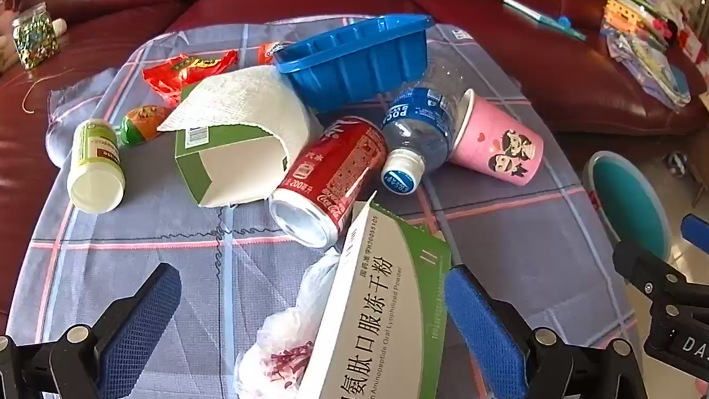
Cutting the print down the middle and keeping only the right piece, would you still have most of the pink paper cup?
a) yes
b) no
a)
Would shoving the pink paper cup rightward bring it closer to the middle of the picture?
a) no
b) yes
a)
